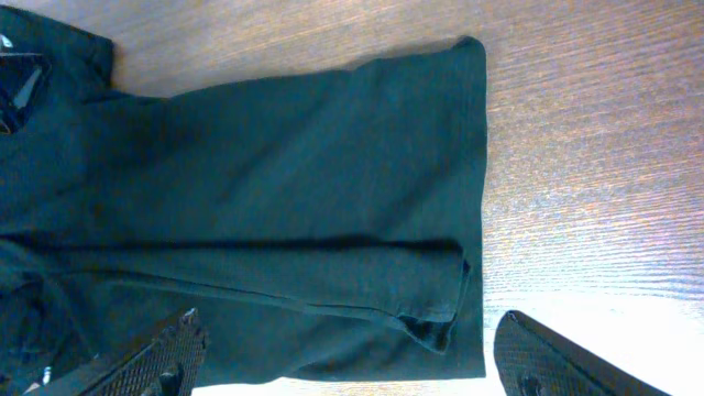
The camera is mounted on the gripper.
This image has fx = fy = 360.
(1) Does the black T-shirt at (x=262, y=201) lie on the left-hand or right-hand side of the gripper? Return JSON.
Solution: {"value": "left"}
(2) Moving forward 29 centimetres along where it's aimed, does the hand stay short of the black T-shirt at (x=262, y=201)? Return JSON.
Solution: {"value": false}
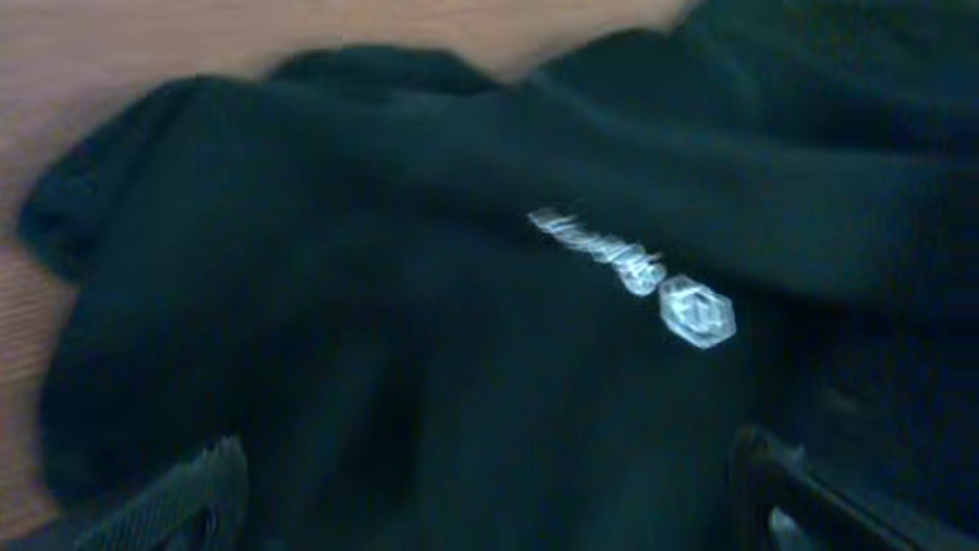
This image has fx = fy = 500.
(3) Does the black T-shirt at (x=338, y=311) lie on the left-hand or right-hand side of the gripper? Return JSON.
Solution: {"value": "left"}
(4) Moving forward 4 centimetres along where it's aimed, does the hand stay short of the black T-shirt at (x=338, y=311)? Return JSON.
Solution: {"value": true}
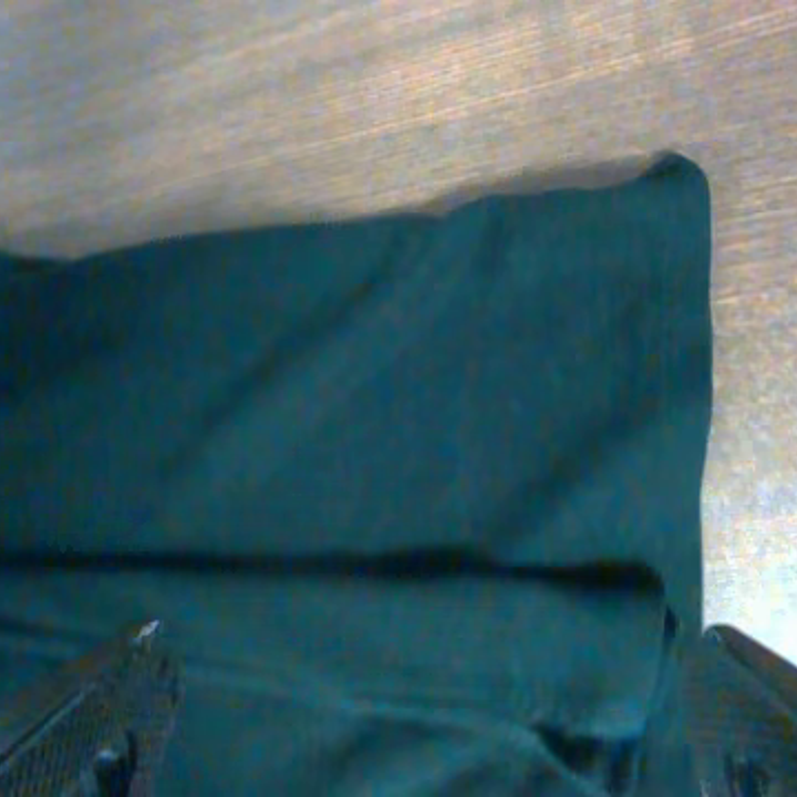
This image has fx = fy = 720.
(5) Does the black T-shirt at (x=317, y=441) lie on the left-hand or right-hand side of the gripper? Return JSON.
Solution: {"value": "left"}
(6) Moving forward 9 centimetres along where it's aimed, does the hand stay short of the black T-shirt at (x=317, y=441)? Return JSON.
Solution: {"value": true}
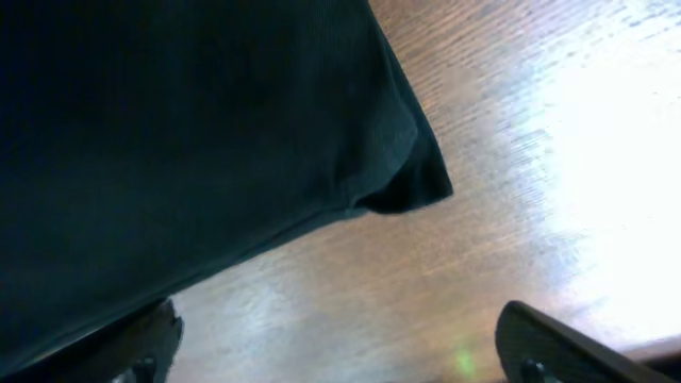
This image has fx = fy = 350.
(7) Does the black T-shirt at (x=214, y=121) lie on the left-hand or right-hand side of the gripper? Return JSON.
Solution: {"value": "left"}
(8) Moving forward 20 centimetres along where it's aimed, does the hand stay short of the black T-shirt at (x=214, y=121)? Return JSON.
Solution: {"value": false}
